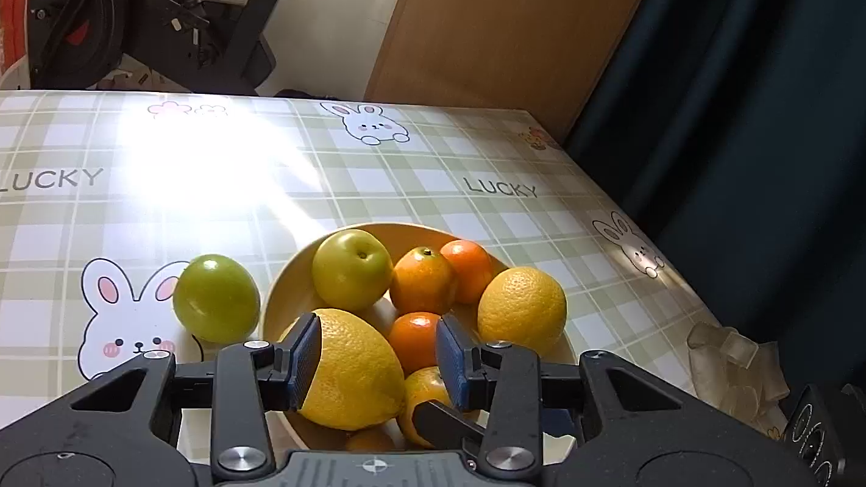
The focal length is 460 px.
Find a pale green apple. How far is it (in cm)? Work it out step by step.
Location: (353, 266)
Endpoints: (321, 299), (379, 242)
Span in the image = √((379 − 321)² + (299 − 242)²) = 81 px
Real span ≈ 4.5 cm
Distance from the camera = focal length × real span ÷ span in the image = 460 × 4.5 ÷ 81 = 25.6 cm
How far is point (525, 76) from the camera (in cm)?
60.4
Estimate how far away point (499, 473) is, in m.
0.058
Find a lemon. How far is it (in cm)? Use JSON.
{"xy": [522, 306], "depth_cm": 24.5}
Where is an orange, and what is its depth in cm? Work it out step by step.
Location: (423, 279)
Endpoints: (392, 280), (456, 280)
Span in the image = 456 − 392 = 64 px
Real span ≈ 3.6 cm
Distance from the camera = focal length × real span ÷ span in the image = 460 × 3.6 ÷ 64 = 25.9 cm
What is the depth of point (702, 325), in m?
0.334
